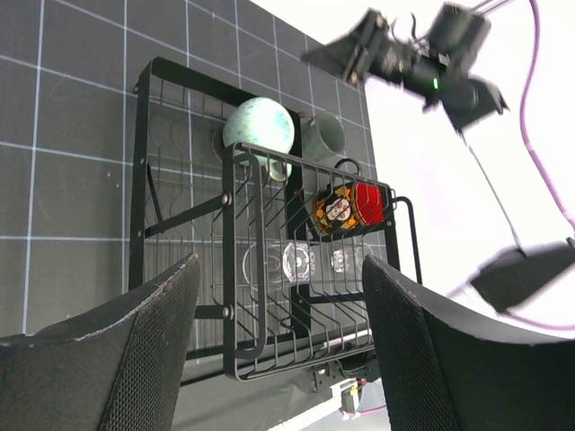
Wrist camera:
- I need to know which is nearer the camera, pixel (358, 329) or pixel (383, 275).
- Pixel (383, 275)
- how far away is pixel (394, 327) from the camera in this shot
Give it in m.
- About 0.107 metres
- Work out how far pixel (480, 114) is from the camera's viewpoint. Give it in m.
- About 0.451 metres
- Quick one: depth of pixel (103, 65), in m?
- About 0.496 metres
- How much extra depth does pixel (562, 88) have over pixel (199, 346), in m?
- About 0.221 metres
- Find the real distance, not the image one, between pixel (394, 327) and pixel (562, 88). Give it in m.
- About 0.889 metres
